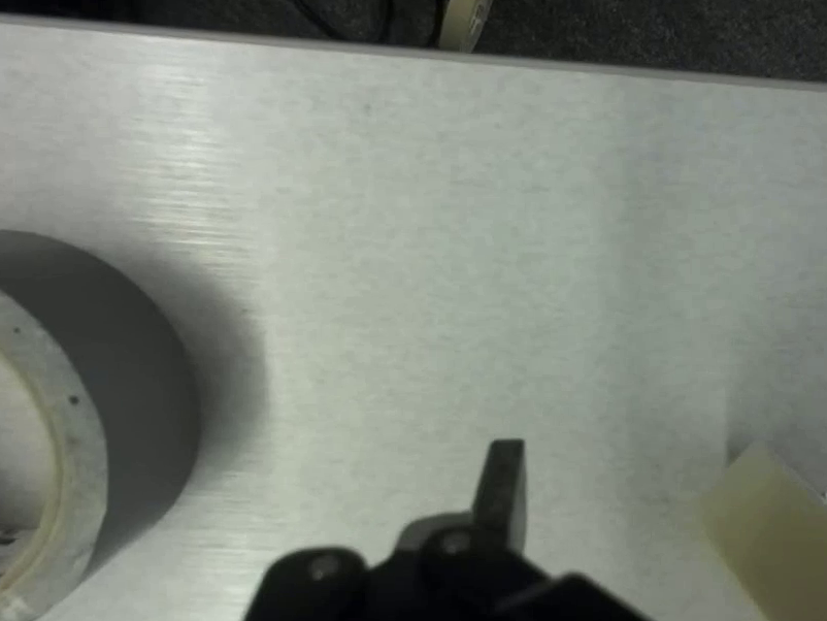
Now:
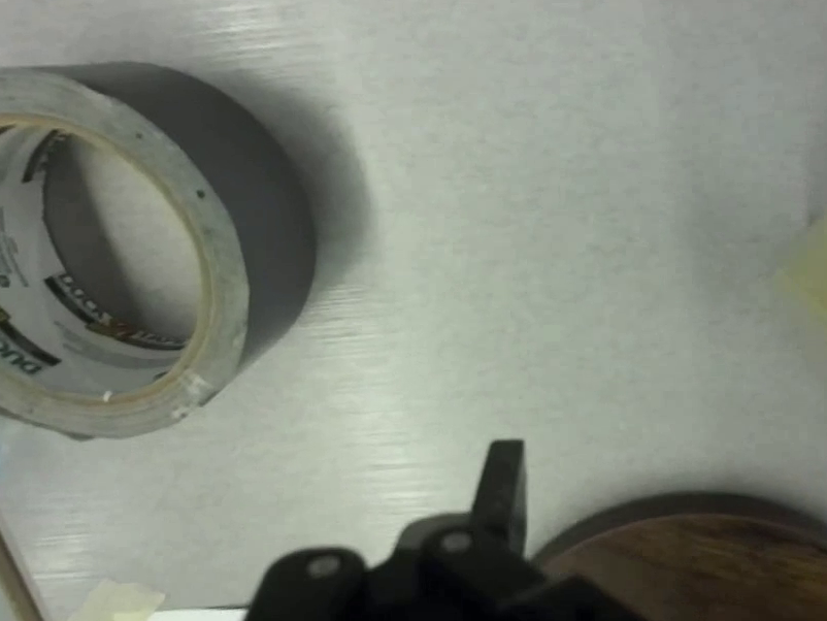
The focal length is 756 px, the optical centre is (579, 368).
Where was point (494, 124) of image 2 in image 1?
[415, 353]
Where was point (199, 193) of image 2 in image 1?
[72, 399]
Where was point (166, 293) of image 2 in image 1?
[8, 475]
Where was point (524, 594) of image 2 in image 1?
on the gripper
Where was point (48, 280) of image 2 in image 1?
out of view
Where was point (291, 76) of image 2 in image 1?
[208, 275]
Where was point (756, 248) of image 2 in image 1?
[663, 509]
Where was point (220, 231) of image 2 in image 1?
[86, 441]
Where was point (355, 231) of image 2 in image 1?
[245, 438]
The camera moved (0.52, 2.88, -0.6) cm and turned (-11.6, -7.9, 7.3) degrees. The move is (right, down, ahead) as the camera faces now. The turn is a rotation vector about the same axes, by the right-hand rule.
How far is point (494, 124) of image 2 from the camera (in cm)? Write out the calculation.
In image 1: (415, 353)
Lens distortion: small
Without the rotation = (415, 353) rotated by (11.6, 7.9, -7.3) degrees = (509, 214)
Disparity in y = 214 − 124 = 90 px
Pixels from centre = 214 − 368 = -154 px
Depth = (focal length × move down − pixels from centre × move ahead) / disparity = (756 × 2.88 − (-154) × (-0.6)) / 90 = (2177.28 − 92.4) / 90 = 2084.88 / 90 = 23.2 cm
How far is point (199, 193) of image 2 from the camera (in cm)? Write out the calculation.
In image 1: (72, 399)
Lens distortion: small
Without the rotation = (72, 399) rotated by (11.6, 7.9, -7.3) degrees = (207, 302)
Disparity in y = 302 − 193 = 109 px
Pixels from centre = 302 − 368 = -66 px
Depth = (focal length × move down − pixels from centre × move ahead) / disparity = (756 × 2.88 − (-66) × (-0.6)) / 109 = (2177.28 − 39.6) / 109 = 2137.68 / 109 = 19.6 cm
